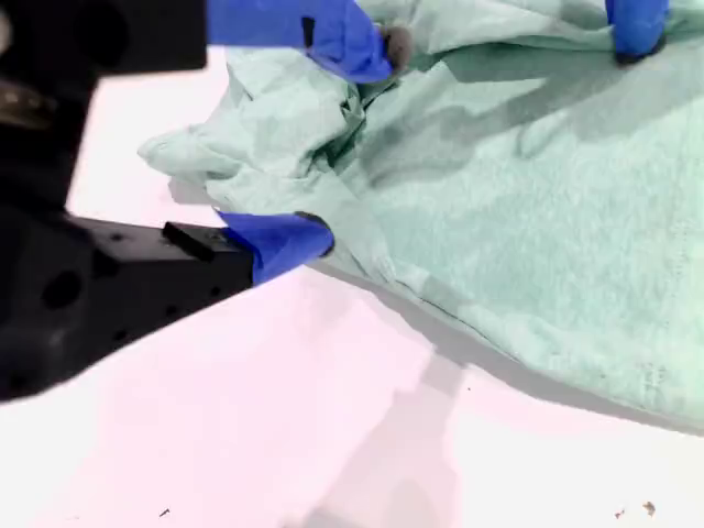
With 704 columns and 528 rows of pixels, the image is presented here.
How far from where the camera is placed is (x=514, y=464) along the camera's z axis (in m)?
0.11
